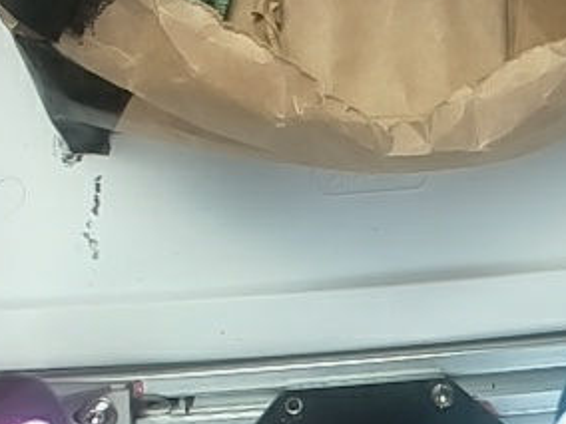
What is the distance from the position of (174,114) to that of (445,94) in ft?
0.47

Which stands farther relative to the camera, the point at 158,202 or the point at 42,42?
the point at 158,202

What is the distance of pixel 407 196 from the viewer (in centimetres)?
28.5

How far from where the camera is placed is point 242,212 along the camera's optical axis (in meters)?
0.29

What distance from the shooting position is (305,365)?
0.28 m

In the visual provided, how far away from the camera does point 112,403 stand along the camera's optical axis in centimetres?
28.5

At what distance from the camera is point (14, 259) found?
29.1 cm

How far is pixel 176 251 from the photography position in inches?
11.32

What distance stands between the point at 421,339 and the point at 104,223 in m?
0.15

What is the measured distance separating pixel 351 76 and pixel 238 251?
9.1 centimetres

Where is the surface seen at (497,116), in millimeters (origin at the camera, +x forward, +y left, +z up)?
(172, -57, 25)

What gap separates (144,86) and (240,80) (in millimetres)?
28

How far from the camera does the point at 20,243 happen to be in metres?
0.29

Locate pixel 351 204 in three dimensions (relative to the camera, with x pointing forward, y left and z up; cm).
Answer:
(28.5, -3.0, 0.3)

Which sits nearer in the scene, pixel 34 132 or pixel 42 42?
pixel 42 42

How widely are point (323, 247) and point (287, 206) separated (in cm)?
2.4

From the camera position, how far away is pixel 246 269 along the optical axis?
286 millimetres

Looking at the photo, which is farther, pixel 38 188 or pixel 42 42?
pixel 38 188

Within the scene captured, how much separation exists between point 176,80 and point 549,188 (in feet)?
0.61

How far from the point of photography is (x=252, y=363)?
0.29m

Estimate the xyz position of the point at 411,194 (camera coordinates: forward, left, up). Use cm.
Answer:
(28.5, -5.5, 0.8)
